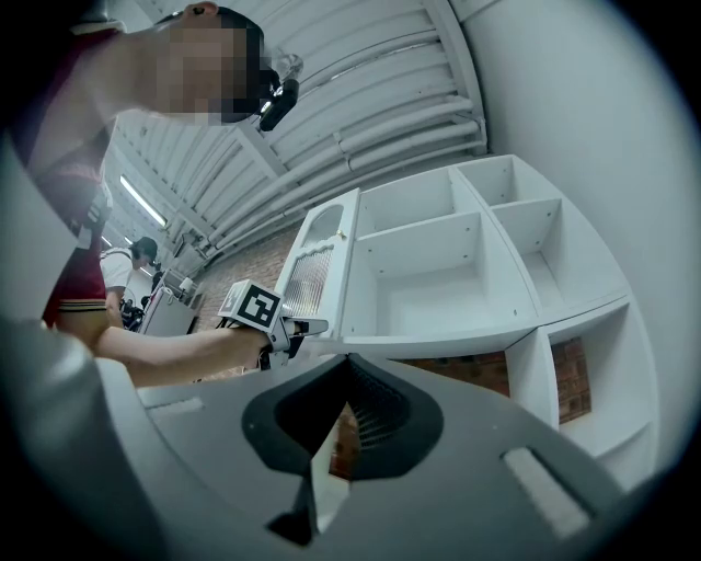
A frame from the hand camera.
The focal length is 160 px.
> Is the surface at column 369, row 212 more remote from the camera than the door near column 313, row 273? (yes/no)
Yes.
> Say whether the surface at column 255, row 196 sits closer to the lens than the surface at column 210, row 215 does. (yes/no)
Yes.
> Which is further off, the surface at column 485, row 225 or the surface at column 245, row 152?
surface at column 245, row 152
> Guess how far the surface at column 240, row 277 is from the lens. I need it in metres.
1.6
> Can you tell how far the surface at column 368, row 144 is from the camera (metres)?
1.2
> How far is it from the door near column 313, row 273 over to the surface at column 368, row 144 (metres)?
1.4
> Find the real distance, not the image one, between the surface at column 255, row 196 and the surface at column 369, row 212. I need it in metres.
1.3
